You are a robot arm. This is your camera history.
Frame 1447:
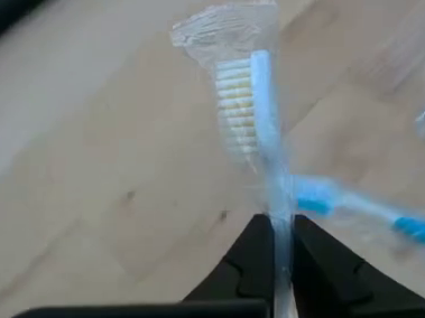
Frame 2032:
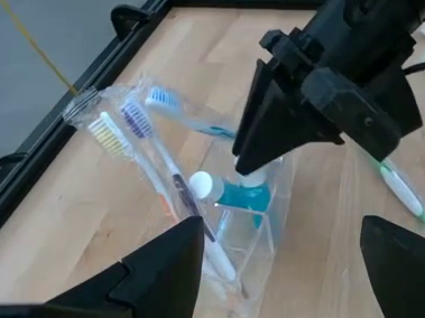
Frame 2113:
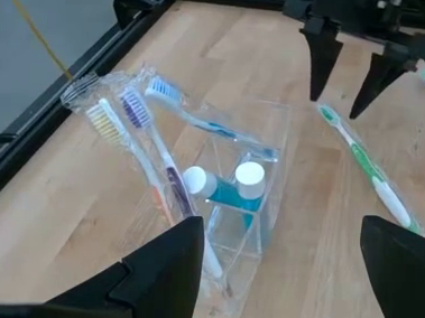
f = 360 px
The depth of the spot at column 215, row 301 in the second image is 31.3 cm.
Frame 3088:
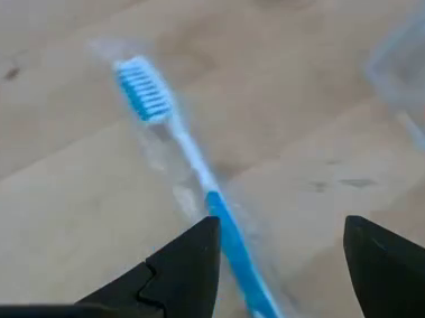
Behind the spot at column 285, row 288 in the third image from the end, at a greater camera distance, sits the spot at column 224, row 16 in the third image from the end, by 31.2 cm.
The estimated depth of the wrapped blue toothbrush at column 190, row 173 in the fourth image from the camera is 15.4 cm.
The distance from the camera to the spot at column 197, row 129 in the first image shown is 20.4 cm.
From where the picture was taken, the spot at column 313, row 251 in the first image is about 7.8 cm away.
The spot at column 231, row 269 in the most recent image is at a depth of 14.5 cm.
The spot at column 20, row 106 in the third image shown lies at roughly 192.5 cm from the camera.
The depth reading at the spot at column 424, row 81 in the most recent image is 17.4 cm.
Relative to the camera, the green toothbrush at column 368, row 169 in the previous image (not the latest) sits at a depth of 36.7 cm.
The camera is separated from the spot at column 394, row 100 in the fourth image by 17.0 cm.
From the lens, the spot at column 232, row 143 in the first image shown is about 20.1 cm away.
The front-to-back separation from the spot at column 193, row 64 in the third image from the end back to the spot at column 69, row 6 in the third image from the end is 221.9 cm.
